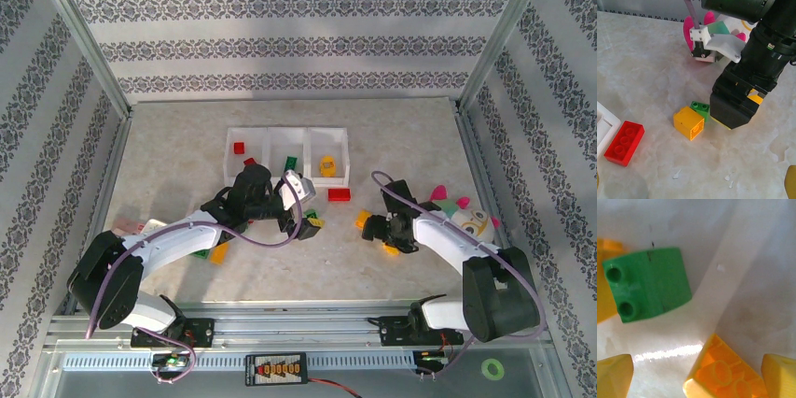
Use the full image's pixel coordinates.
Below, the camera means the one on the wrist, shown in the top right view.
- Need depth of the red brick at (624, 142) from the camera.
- about 28.2 centimeters
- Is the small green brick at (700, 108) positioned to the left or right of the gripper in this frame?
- right
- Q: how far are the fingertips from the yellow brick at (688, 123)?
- about 19.7 centimeters
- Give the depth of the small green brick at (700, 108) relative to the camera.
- about 31.1 centimeters
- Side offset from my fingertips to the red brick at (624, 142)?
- left: 9.9 centimeters
